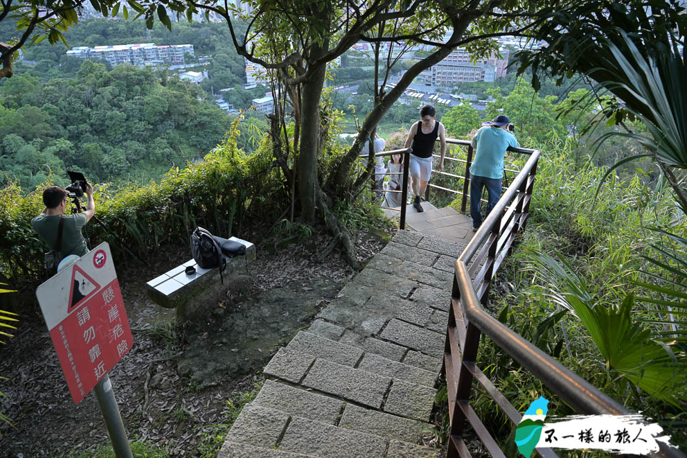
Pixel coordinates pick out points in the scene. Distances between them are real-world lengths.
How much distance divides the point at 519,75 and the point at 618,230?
2749mm

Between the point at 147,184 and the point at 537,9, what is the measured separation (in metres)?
4.65

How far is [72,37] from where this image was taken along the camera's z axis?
1682 centimetres

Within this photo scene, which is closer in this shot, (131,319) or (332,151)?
(131,319)

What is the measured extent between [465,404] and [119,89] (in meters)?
13.0

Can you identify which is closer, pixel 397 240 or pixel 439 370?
pixel 439 370

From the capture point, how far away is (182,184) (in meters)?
5.17

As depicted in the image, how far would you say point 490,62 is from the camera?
19036mm

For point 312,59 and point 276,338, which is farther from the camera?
point 312,59

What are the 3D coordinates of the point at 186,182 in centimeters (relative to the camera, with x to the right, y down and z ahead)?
(-185, -55, 518)

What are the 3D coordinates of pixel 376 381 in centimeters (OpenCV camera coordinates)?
(23, 105, 304)

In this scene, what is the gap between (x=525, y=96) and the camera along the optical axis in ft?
62.0

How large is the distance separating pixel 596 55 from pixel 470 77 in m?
17.1

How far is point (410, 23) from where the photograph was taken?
222 inches

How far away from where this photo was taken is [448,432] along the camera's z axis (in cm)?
247

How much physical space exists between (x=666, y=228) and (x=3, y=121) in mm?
14279

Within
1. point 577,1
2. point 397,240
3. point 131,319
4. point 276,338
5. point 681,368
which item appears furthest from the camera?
point 397,240

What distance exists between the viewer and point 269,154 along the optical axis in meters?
5.49

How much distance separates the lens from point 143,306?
185 inches

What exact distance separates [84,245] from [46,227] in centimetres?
35

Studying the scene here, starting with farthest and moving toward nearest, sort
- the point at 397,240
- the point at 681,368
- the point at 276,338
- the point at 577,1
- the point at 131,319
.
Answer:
1. the point at 397,240
2. the point at 131,319
3. the point at 276,338
4. the point at 577,1
5. the point at 681,368

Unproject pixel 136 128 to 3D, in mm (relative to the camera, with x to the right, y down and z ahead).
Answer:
(-5492, -2653, 11600)

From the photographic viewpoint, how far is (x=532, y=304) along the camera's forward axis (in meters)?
3.36
